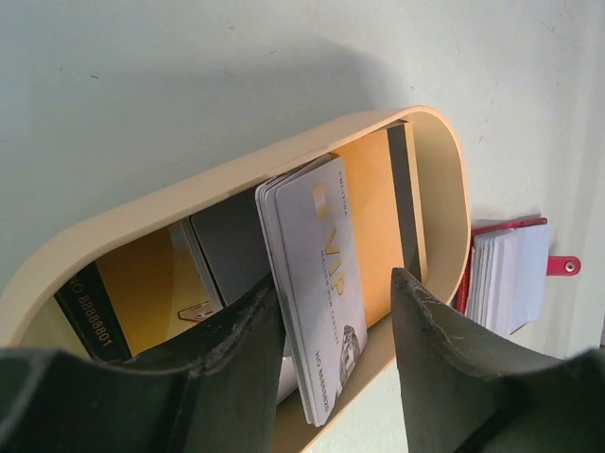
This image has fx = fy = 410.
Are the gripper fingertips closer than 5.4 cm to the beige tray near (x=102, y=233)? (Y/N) N
